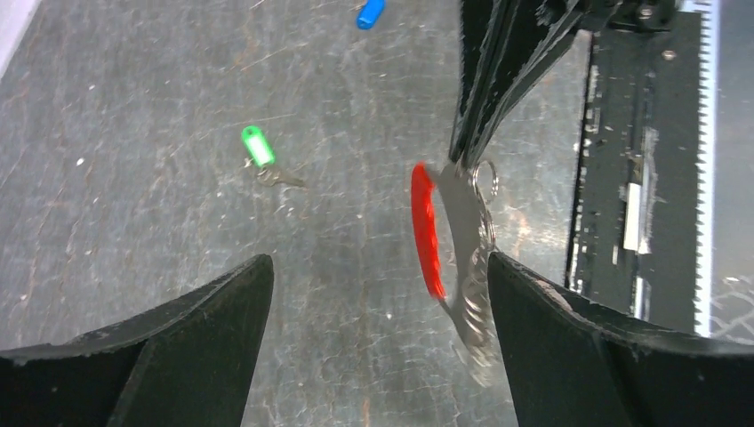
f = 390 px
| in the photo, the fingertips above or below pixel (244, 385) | above |
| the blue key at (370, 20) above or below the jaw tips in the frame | above |
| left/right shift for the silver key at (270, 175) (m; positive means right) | -0.120 |
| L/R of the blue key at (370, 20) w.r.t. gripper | left |
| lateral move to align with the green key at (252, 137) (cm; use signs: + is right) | -13.6 |
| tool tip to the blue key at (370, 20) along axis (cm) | 38.9 |
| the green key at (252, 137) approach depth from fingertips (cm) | 24.5 |
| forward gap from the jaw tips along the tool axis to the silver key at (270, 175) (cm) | 22.1 |
